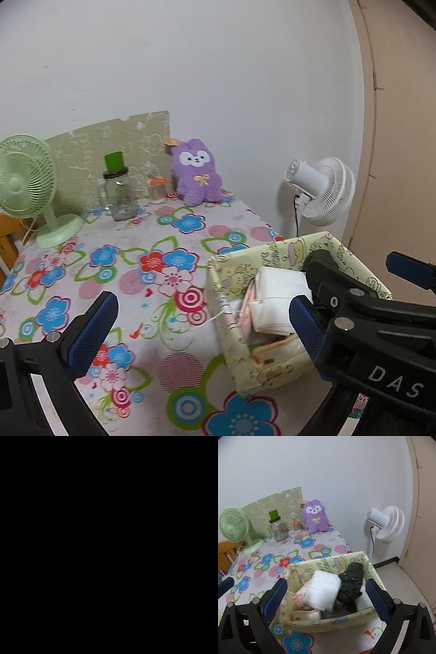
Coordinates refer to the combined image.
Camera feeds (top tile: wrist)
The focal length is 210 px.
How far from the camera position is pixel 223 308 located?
178 millimetres

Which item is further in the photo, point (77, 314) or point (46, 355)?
point (77, 314)

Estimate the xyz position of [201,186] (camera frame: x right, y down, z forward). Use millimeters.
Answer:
(-46, -89, 580)

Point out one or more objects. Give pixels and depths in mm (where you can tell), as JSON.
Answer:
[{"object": "pale yellow cartoon-print box", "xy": [230, 339], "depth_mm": 160}, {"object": "green lid", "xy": [114, 162], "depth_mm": 474}, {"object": "purple plush rabbit", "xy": [197, 171], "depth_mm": 582}, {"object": "small orange-topped jar", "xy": [156, 190], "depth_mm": 599}, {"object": "green desk fan", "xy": [23, 181]}, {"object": "white soft pack", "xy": [280, 292], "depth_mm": 211}]

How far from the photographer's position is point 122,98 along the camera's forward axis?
50.6cm

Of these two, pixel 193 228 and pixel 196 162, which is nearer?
pixel 193 228

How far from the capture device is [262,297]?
213 millimetres

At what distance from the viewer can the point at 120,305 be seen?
286mm

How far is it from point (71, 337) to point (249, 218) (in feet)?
1.608

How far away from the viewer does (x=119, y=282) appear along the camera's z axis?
0.331 meters

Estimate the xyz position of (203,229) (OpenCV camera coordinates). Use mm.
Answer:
(-33, 26, 485)

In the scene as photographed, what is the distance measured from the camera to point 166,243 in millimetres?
439

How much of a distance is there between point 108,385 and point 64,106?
0.703 meters

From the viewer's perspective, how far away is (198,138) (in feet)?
2.168

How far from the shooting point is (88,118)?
1.600 feet

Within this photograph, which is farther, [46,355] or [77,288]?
[77,288]

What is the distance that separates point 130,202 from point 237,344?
483 millimetres

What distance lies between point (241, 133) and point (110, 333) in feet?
2.341
